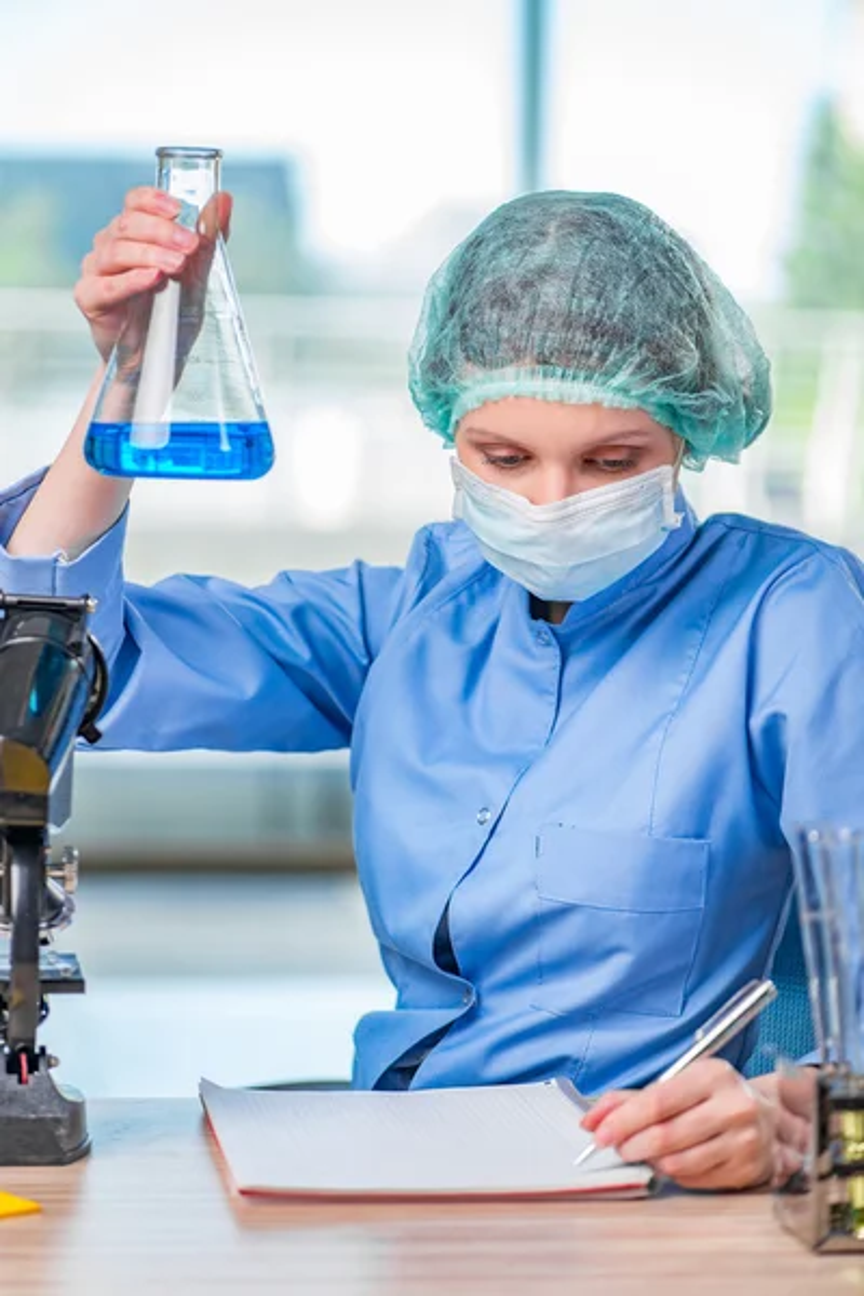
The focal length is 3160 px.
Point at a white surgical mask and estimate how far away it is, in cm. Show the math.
Position in the image: (569, 532)
Endpoints: (454, 517), (679, 525)
Size in pixels = sqrt((679 - 454)^2 + (525 - 517)^2) = 225 px
Physical size ≈ 14.6 cm
Distance = focal length * physical size / size in pixels = 3160 * 14.6 / 225 = 205.0 cm
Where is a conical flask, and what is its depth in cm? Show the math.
Position in the image: (184, 357)
Endpoints: (176, 474), (201, 150)
Size in pixels = sqrt((201 - 176)^2 + (474 - 150)^2) = 325 px
Physical size ≈ 19.8 cm
Distance = focal length * physical size / size in pixels = 3160 * 19.8 / 325 = 192.5 cm
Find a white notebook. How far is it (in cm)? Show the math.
Position in the image: (415, 1141)
Endpoints: (212, 1128), (649, 1171)
Size in pixels = sqrt((649 - 212)^2 + (1171 - 1128)^2) = 439 px
Physical size ≈ 25.5 cm
Distance = focal length * physical size / size in pixels = 3160 * 25.5 / 439 = 183.6 cm
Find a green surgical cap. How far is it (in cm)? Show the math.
Position in the image: (590, 325)
Endpoints: (426, 290), (767, 363)
Size in pixels = sqrt((767 - 426)^2 + (363 - 290)^2) = 349 px
Physical size ≈ 23.0 cm
Distance = focal length * physical size / size in pixels = 3160 * 23.0 / 349 = 208.3 cm
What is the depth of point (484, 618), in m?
2.210
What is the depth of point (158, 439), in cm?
191.0
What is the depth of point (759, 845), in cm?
204.7
